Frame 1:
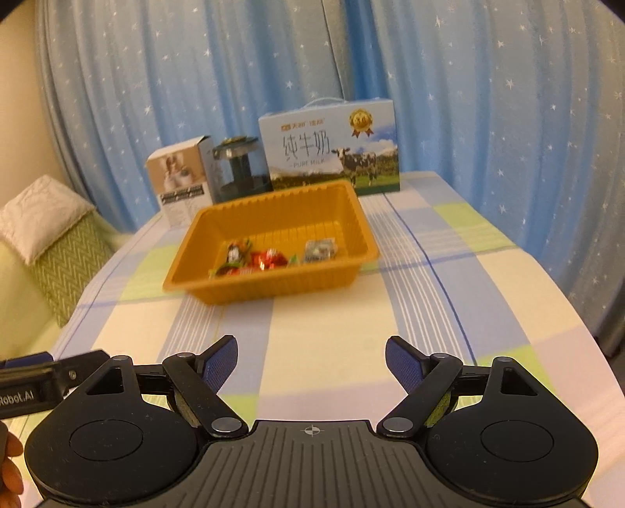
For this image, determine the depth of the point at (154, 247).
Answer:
about 57.9 cm
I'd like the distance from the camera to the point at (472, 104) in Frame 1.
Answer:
about 58.6 cm
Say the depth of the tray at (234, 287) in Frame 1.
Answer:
about 36.3 cm
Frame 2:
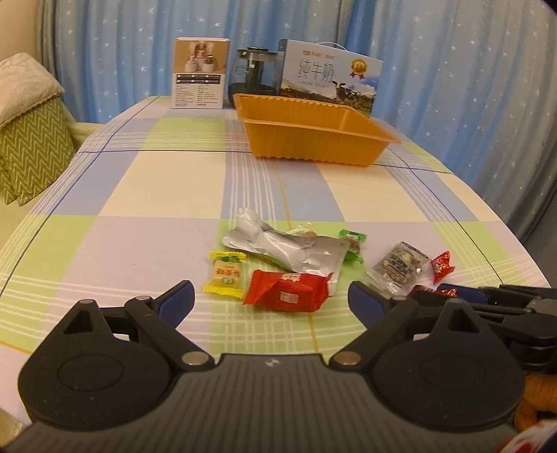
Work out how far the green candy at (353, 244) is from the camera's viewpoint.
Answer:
about 25.4 cm
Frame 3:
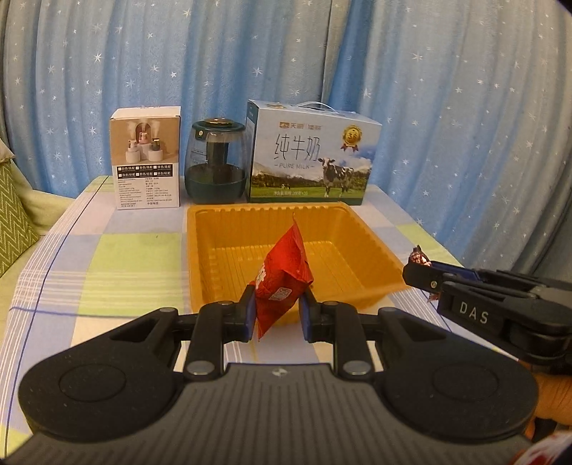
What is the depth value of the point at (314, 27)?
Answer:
about 51.8 cm
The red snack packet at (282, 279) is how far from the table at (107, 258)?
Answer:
about 34.6 cm
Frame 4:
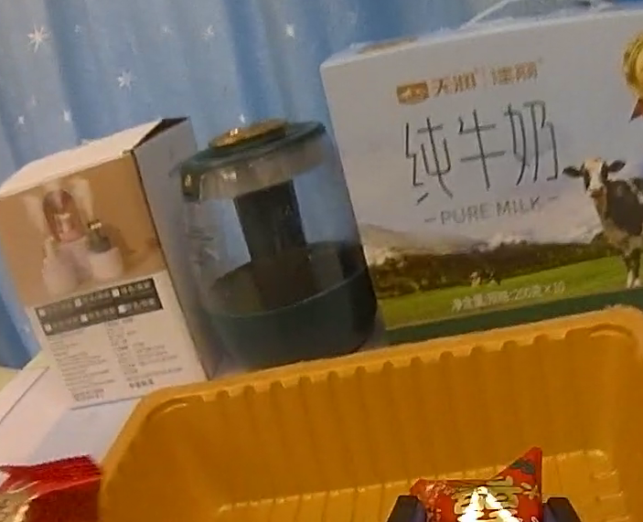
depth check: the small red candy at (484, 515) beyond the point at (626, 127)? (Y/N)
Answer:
N
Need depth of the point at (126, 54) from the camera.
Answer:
about 84.7 cm
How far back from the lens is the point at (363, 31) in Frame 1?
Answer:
about 58.8 cm
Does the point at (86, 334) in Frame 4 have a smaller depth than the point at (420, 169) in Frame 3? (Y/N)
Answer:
Y
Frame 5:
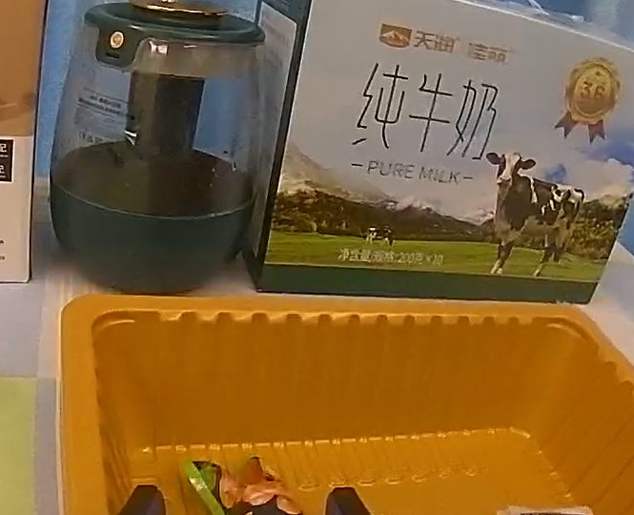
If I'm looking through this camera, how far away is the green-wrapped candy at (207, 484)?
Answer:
about 27.3 cm
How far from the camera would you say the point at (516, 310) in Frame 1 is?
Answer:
about 28.9 cm
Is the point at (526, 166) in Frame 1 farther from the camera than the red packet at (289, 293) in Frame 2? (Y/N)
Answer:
Y
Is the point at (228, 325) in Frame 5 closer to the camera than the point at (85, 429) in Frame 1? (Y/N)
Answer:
N
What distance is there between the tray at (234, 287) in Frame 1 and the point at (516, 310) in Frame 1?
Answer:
about 35.5 cm
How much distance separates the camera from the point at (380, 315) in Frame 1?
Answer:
about 33.3 cm
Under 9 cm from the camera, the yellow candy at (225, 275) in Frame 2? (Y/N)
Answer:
N
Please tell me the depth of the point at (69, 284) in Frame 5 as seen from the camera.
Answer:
about 40.6 cm
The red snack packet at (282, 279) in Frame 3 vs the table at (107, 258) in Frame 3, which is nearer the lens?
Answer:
the red snack packet
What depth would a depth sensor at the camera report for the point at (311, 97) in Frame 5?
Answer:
about 39.8 cm
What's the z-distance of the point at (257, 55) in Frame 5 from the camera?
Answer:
about 39.4 cm
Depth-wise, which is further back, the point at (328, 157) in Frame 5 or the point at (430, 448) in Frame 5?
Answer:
the point at (328, 157) in Frame 5
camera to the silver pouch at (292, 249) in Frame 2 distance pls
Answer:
about 22.7 cm
